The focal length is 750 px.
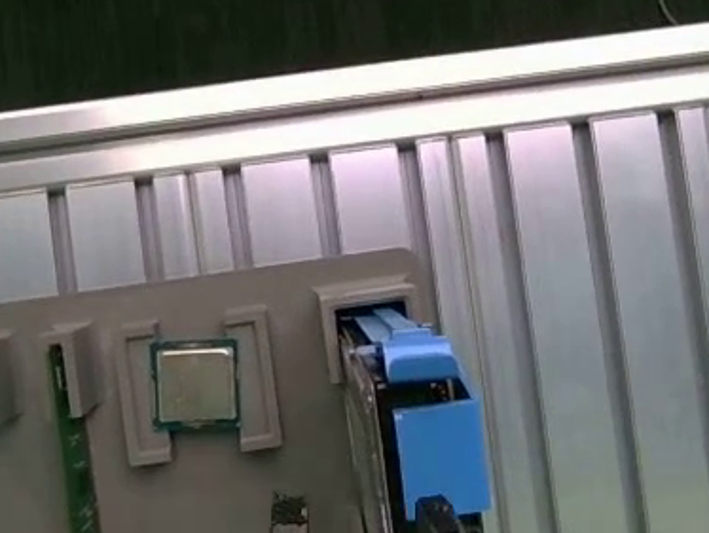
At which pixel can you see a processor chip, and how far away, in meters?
(194, 382), 0.312 meters

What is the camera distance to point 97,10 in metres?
1.114

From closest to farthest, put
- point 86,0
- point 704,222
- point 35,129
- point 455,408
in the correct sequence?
1. point 455,408
2. point 35,129
3. point 704,222
4. point 86,0

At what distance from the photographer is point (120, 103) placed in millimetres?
325

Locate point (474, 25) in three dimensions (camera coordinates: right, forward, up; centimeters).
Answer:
(18.7, 115.3, 37.6)

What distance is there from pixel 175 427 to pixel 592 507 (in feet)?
0.609

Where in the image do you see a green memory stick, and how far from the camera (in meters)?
(78,477), 0.306 meters

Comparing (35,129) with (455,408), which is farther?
(35,129)

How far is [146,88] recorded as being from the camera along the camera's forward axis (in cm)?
112.2

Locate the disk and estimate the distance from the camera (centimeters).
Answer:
(423,422), 17.9 centimeters

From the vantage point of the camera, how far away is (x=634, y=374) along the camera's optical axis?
1.125 feet

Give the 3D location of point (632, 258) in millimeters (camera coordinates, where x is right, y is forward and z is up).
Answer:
(124, 342, 4)

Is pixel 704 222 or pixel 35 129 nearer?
pixel 35 129

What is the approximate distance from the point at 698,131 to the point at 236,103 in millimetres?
209

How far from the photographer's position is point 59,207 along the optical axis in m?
0.329

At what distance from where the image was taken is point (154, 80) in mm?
1122

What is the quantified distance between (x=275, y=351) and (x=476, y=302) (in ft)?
0.300

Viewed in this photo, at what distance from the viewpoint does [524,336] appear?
0.341 m

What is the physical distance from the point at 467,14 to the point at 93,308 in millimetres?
972

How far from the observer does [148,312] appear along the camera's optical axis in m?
0.322
